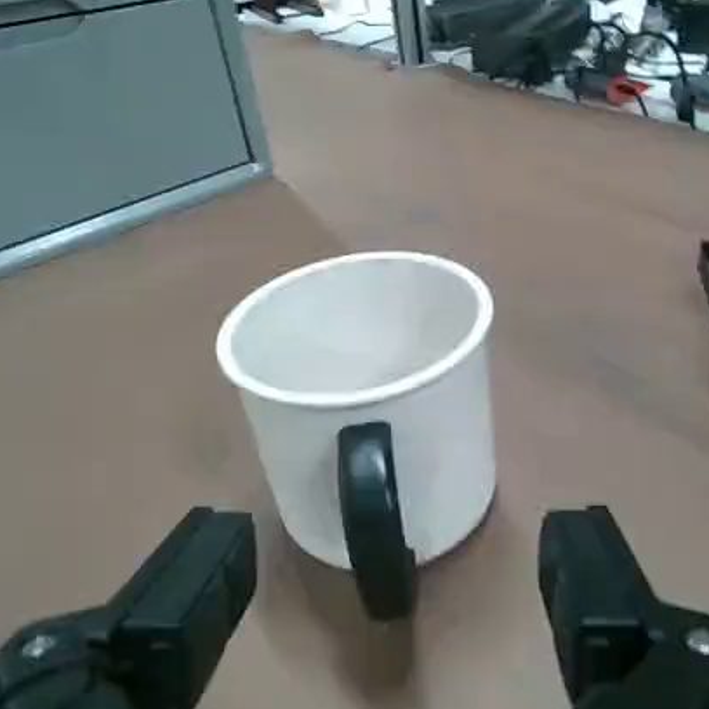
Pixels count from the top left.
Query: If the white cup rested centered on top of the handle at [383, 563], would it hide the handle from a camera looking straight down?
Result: Yes
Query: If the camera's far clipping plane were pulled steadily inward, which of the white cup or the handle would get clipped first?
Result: The white cup
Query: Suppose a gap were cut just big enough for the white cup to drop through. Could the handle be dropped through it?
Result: Yes
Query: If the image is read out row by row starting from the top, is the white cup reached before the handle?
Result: Yes
